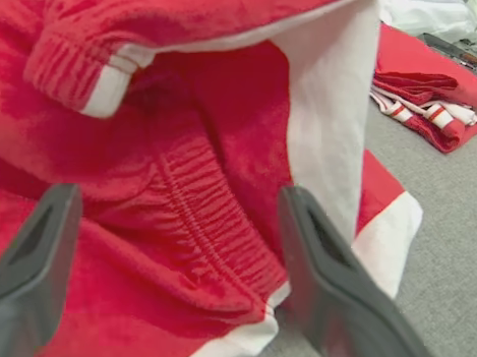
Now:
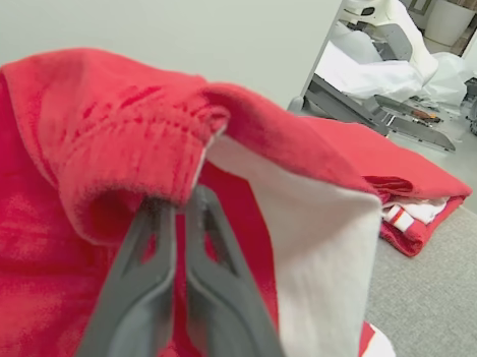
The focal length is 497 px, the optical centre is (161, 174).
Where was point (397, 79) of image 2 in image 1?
[449, 19]
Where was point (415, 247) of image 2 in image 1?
[451, 145]
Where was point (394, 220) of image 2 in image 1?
[433, 116]
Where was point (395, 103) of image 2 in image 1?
[444, 43]
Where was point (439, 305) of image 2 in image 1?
[468, 196]
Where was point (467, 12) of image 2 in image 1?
out of view
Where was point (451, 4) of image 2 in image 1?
out of view
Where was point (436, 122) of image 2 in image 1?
out of view
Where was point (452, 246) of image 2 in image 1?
out of view
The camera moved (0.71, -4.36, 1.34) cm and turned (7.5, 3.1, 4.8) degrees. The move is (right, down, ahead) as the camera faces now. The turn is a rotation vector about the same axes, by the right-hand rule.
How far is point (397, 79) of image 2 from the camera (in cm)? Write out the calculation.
In image 1: (449, 19)
Lens distortion: small
Corrected for the turn = (449, 19) rotated by (-7.5, -3.1, -4.8) degrees = (395, 70)
Disparity in y = 70 - 79 = -9 px, too small to triangulate
Estimated depth ≈ 218.3 cm
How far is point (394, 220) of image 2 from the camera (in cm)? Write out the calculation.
In image 1: (433, 116)
Lens distortion: small
Corrected for the turn = (433, 116) rotated by (-7.5, -3.1, -4.8) degrees = (394, 161)
Disparity in y = 161 - 220 = -59 px
Pixels from centre = 161 - 174 = -13 px
Depth = (focal length * move down - pixels from centre * move ahead) / disparity = (497 * (-4.36) - (-13) * 1.34) / (-59) = (-2166.92 - (-17.42)) / (-59) = -2149.5 / (-59) = 36.4 cm
